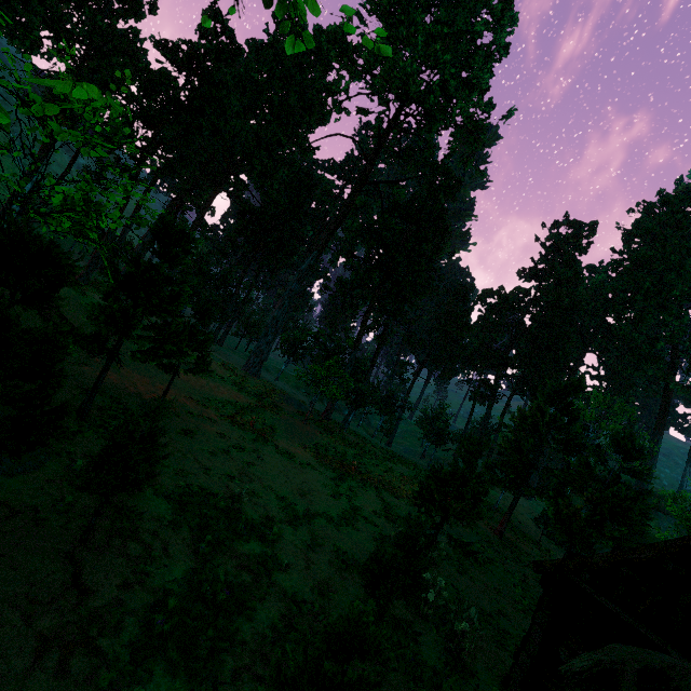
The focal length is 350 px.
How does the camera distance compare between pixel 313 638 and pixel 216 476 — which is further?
pixel 216 476

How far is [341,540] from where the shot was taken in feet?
46.0

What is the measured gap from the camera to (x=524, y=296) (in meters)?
49.0

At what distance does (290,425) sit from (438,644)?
1665 cm

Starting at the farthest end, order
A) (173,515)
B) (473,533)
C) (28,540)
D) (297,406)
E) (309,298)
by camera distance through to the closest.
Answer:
(309,298), (297,406), (473,533), (173,515), (28,540)

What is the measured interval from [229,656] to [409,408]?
37723mm

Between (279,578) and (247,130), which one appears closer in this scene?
(279,578)

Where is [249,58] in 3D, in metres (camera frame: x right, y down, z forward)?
(-9.58, -28.75, 34.66)

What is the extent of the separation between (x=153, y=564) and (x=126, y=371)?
653 inches

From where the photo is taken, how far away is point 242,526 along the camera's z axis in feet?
36.9

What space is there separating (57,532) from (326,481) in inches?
518

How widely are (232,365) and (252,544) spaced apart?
23.2 metres

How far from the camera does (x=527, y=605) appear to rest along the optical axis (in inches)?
601

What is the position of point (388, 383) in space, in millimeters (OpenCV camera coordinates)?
(8864, 7967, 71812)

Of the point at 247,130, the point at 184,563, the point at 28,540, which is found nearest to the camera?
the point at 28,540

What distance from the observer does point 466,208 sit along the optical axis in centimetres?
7500

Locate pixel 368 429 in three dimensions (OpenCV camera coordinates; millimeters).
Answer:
(3645, 13139, 54250)

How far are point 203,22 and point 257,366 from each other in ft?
93.5

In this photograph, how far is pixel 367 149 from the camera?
5484cm

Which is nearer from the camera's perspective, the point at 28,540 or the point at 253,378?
the point at 28,540

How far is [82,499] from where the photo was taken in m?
9.41

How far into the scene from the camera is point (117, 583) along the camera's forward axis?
7.46 m

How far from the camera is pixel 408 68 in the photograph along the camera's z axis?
26.6m
